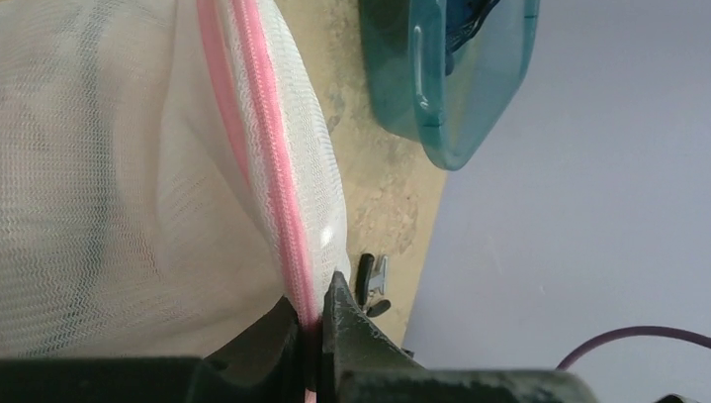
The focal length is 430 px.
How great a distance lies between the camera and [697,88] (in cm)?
57.7

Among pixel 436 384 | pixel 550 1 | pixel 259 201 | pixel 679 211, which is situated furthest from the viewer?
pixel 550 1

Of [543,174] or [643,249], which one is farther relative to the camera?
[543,174]

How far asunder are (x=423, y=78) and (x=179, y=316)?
9.91 inches

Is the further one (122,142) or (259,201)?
(122,142)

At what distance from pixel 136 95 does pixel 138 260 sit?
0.060 metres

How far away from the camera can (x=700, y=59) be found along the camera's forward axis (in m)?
0.580

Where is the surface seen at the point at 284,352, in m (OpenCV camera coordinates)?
(-0.014, 0.029, 0.082)

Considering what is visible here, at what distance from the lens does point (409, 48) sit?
31.5 centimetres

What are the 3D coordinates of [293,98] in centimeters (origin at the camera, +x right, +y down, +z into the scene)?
(-1.7, -2.7, 11.4)

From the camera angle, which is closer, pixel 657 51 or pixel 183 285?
pixel 183 285

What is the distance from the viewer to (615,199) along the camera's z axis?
0.598m

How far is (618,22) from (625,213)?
11.08 inches

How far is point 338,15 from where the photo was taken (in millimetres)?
339

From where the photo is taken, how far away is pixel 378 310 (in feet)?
1.708

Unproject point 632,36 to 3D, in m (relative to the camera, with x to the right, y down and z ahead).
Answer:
(0.398, -0.237, 0.620)

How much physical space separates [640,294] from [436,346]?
0.291m

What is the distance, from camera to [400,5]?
1.052 ft

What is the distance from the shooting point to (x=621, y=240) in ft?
1.927

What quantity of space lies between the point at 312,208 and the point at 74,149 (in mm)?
92

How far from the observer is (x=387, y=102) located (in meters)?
0.391

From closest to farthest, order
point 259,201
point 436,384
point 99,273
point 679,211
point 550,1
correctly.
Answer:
point 436,384, point 259,201, point 99,273, point 679,211, point 550,1

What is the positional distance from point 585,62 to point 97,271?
0.699 meters
